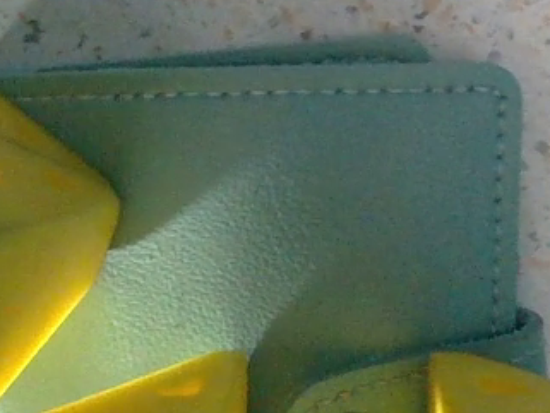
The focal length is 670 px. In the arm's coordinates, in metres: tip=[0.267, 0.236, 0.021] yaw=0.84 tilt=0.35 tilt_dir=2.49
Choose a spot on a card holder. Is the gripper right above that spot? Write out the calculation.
Card holder: at (343, 215)
Where the gripper would land: (337, 384)
Offset right in the picture ≈ 0.001 m
Offset up in the picture ≈ 0.023 m
Picture right, in the arm's axes = (cos(yaw), sin(yaw)) = (cos(0.84), sin(0.84)) = (0.667, 0.745)
Picture up, in the arm's axes = (-sin(yaw), cos(yaw)) = (-0.745, 0.667)
Move = offset right × picture right + offset up × picture up = 0.001 × (0.667, 0.745) + 0.023 × (-0.745, 0.667) = (-0.016, 0.016) m
Goal = tip + move = (0.267, 0.236) + (-0.016, 0.016) = (0.251, 0.252) m
Length of the move = √((-0.016)² + 0.016²) = 0.023 m
Lined up (within 0.02 m)? 0.023 ≥ 0.02, so no
